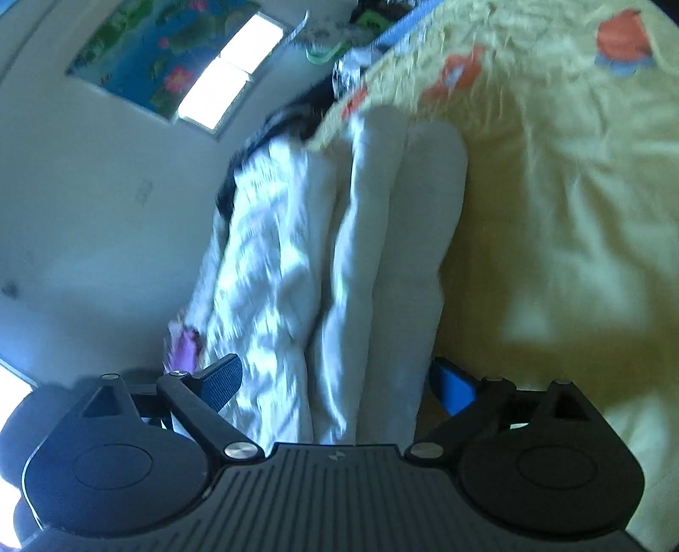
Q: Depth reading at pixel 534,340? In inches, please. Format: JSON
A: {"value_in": 4.4}
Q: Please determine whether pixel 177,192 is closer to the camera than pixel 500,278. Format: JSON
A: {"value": false}
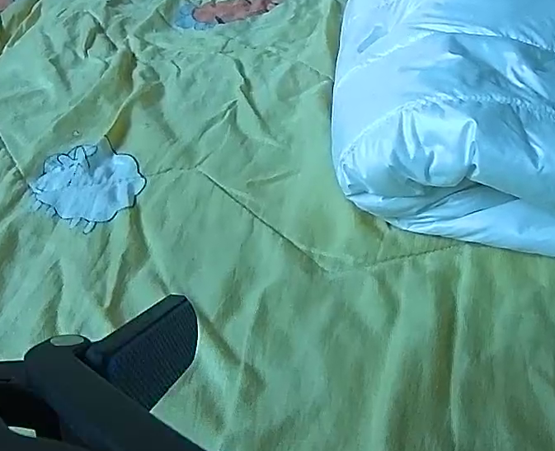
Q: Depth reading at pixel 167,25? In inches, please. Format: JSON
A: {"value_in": 18.0}
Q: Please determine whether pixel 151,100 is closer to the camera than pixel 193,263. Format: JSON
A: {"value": false}
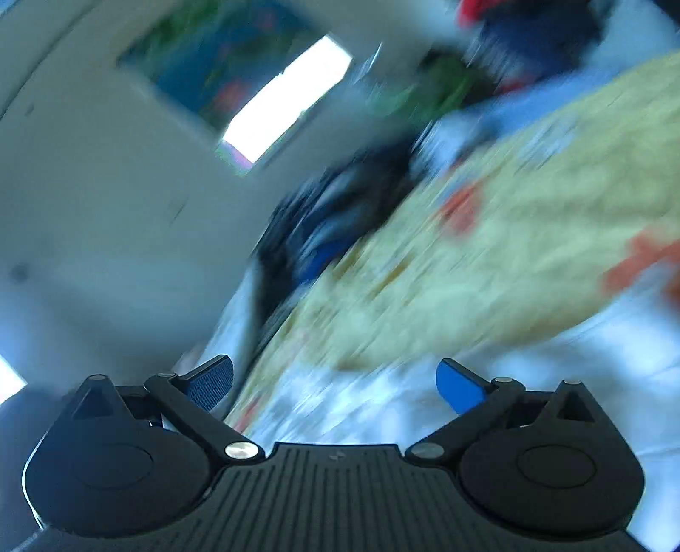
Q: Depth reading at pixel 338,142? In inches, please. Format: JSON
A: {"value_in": 81.0}
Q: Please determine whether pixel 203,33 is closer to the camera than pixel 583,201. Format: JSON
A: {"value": false}
